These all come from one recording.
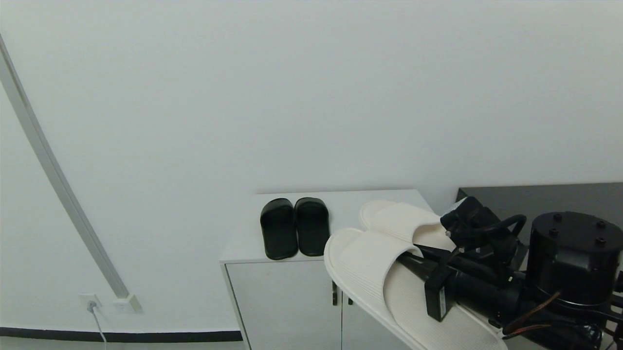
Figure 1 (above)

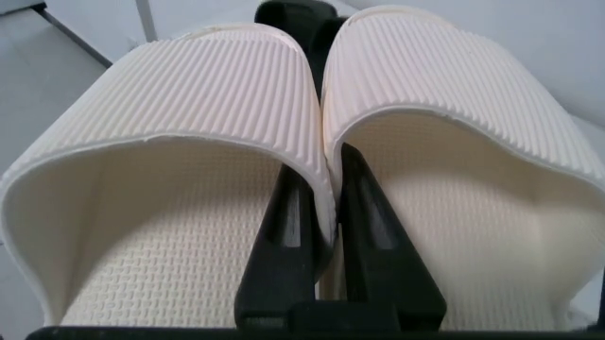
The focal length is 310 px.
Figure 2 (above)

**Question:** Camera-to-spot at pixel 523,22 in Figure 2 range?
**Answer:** 13.5 in

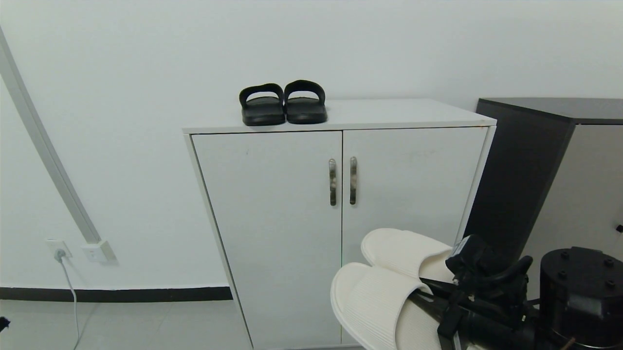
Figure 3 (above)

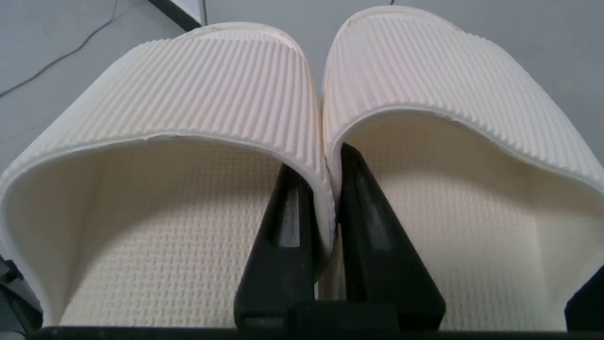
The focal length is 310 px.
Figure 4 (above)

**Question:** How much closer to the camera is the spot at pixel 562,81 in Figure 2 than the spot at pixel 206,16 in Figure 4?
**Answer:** 13.2 in

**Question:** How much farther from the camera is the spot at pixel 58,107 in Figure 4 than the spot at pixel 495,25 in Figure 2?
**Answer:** 17.4 in

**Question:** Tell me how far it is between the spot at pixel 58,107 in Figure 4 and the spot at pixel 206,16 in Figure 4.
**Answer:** 18.8 in

